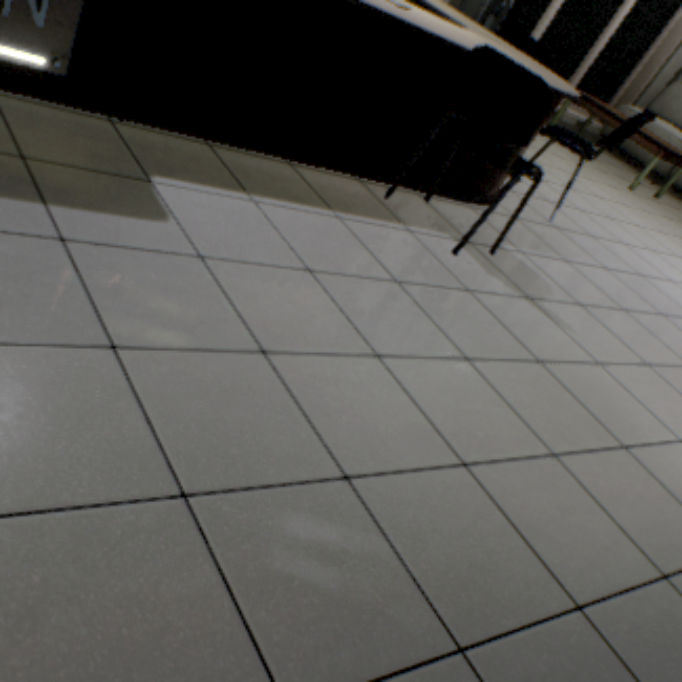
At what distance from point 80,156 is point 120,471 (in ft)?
5.12

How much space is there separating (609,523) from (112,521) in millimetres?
1674

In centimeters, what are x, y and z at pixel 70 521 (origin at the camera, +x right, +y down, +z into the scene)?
(-53, 35, 122)

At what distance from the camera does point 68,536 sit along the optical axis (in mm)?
1191

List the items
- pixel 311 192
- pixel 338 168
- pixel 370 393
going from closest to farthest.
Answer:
pixel 370 393
pixel 311 192
pixel 338 168

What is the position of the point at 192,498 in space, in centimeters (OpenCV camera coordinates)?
(-33, 35, 144)

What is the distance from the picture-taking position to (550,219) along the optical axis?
5.37m

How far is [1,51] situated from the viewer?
2.49 m

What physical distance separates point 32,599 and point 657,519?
2.15m

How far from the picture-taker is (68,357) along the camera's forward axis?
1.59 metres

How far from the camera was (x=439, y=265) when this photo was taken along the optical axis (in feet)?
11.4

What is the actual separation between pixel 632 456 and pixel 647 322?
1.90m

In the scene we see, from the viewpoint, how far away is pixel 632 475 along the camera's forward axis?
2659 millimetres

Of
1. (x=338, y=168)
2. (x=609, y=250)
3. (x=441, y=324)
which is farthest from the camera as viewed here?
(x=609, y=250)

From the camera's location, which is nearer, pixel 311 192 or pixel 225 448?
pixel 225 448

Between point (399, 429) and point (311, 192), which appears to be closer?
point (399, 429)

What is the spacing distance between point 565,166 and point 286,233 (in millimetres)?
5777

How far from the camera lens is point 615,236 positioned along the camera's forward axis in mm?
6158

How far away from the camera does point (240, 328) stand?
2.10m

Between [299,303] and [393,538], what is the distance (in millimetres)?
1016

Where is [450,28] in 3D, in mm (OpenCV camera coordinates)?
(580, -1769, 4281)

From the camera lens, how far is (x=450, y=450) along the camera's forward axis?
2154 mm
